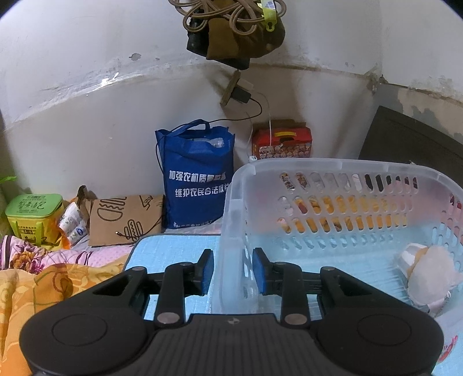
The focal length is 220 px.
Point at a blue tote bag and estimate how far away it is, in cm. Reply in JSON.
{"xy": [196, 169], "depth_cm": 67.1}
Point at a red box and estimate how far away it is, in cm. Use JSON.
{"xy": [290, 143], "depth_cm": 83.8}
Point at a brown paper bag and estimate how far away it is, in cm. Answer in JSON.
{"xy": [134, 217], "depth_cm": 75.0}
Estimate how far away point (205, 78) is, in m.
0.649
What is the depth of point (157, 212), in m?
0.769
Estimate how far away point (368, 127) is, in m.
0.967
